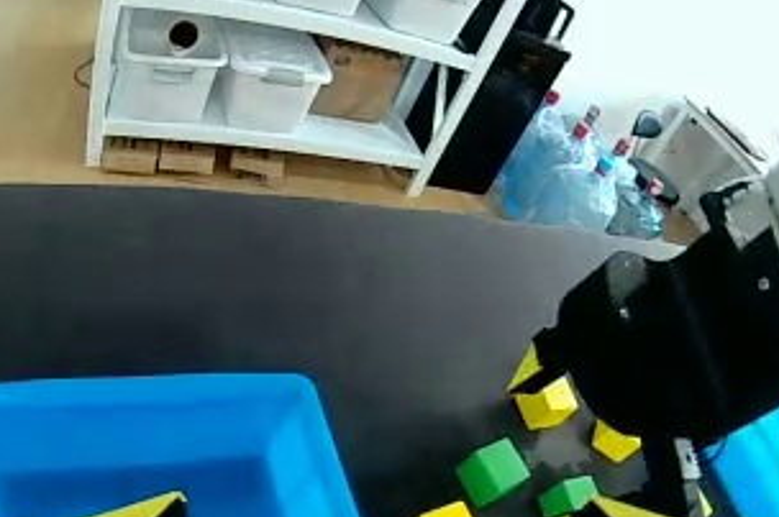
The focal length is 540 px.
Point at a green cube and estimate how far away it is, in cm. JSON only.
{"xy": [493, 469], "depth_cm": 31.3}
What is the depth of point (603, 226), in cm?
175.3
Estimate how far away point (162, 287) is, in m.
0.339
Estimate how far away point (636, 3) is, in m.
2.041
